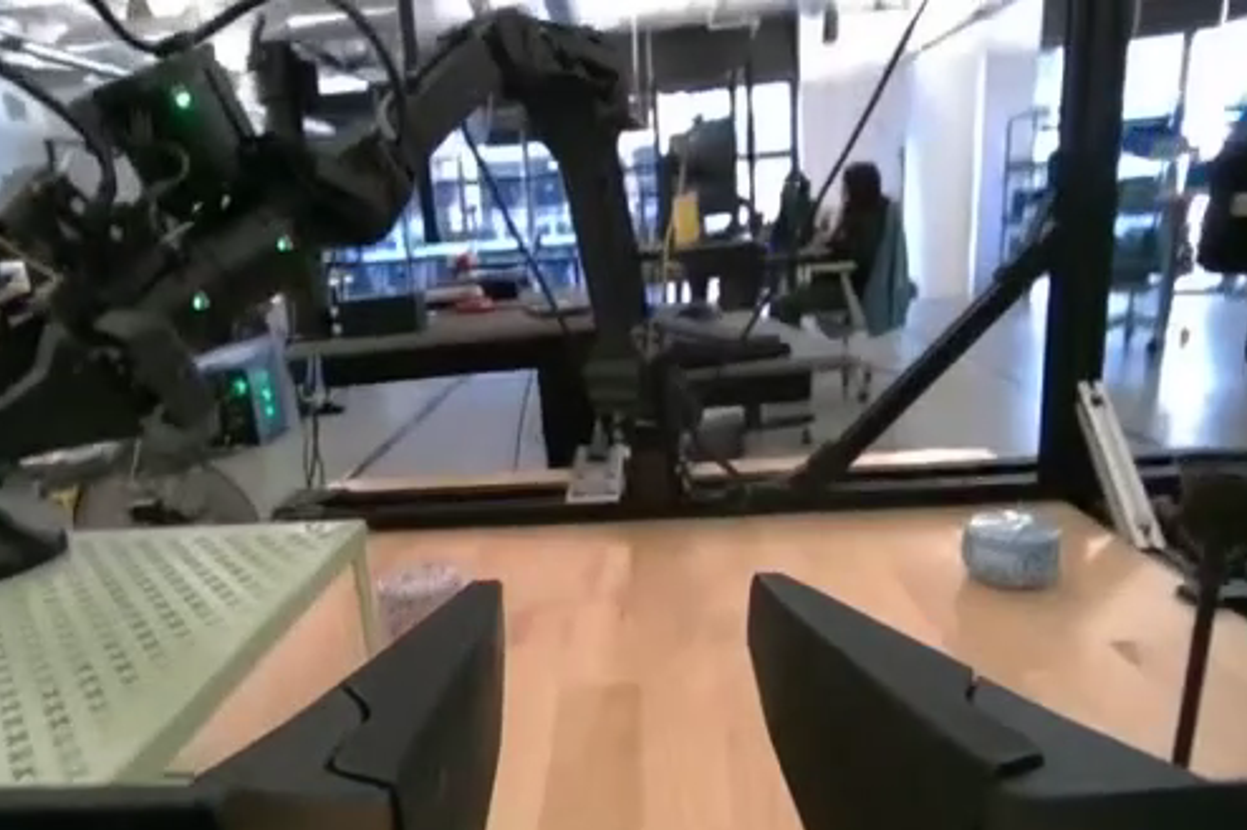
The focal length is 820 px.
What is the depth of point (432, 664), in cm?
7.8
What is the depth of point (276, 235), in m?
0.450
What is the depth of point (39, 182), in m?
0.363
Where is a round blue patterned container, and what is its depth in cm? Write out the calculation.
Position in the image: (1010, 541)
Endpoints: (1010, 510), (1010, 589)
Size in pixels = 589 - 510 = 79 px
Real size ~ 5.6 cm
Depth = focal length * real size / size in pixels = 820 * 5.6 / 79 = 58.1 cm
